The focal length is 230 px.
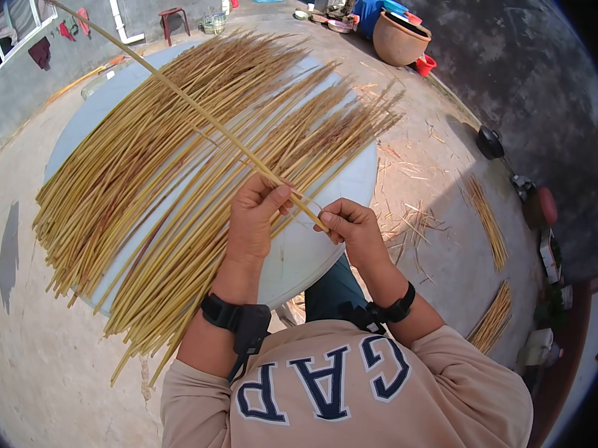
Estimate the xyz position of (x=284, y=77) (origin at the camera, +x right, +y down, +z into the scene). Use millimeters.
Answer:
(-32, -385, 513)

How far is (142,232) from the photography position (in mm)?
328

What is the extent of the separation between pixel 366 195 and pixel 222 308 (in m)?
0.325

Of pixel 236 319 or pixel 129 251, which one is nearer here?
pixel 236 319

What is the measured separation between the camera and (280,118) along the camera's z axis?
0.458 m

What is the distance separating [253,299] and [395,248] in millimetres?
1091

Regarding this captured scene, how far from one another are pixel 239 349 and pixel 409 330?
0.834 feet

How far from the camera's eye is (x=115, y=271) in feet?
0.968

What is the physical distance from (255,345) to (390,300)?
0.663ft

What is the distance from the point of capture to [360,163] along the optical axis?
0.453 metres

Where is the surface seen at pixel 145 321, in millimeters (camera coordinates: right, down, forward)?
(-237, 157, 278)

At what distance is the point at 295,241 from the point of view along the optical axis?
1.237ft

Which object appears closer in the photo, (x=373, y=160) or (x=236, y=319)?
(x=236, y=319)

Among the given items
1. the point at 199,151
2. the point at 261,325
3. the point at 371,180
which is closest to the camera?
the point at 261,325

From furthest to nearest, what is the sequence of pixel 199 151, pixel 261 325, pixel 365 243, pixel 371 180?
1. pixel 371 180
2. pixel 199 151
3. pixel 365 243
4. pixel 261 325

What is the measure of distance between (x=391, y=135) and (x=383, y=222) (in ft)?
2.463

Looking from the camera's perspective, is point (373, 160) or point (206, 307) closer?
point (206, 307)

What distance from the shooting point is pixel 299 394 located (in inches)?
8.34

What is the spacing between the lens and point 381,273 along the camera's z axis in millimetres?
303

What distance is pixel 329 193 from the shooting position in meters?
0.422

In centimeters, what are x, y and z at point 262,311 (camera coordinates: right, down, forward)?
(-4.0, 10.2, 24.9)

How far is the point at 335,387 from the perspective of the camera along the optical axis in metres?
0.213

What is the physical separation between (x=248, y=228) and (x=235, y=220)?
2.1 cm
